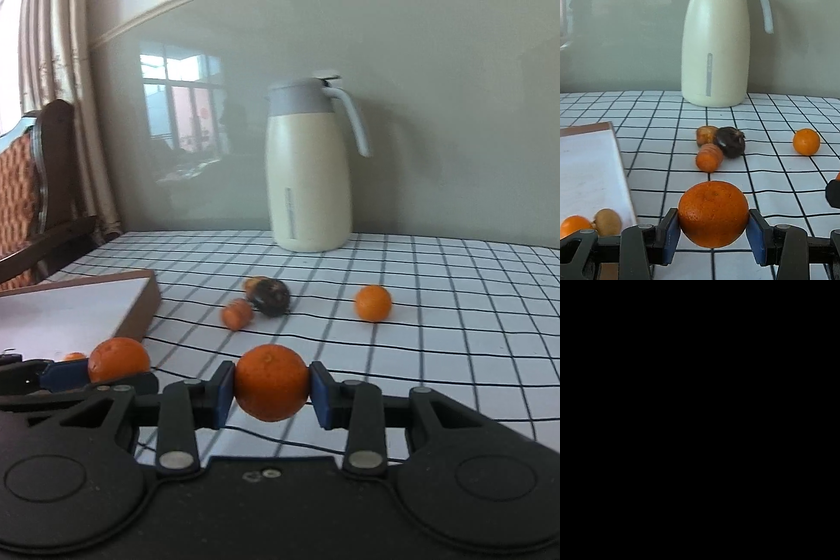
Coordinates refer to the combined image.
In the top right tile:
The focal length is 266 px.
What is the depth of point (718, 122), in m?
0.438
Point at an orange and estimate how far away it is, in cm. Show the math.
Pixel: (713, 213)
Endpoints: (678, 220), (748, 208)
Size in the image = √((748 − 678)² + (220 − 208)²) = 71 px
Real size ≈ 3.7 cm
Distance from the camera = focal length × real size / size in the image = 266 × 3.7 / 71 = 13.9 cm
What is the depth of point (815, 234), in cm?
22.5
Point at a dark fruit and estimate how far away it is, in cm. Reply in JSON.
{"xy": [731, 142], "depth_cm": 32.6}
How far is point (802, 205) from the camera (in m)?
0.262
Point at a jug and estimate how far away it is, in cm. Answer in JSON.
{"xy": [716, 37], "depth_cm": 43.2}
